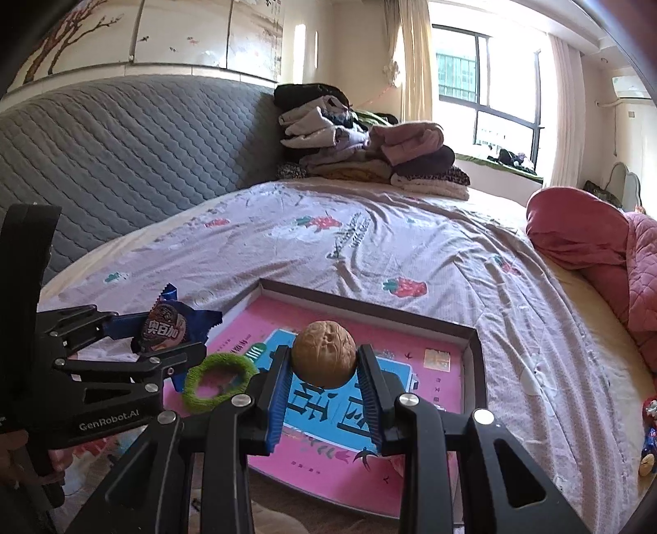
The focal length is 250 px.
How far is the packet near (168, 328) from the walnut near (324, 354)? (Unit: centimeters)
About 12.6 cm.

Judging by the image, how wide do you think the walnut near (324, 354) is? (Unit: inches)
The walnut near (324, 354): about 1.2 in.

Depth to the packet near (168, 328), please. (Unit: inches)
I'd say 6.2 in.

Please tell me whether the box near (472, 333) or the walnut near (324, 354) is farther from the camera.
It would be the box.

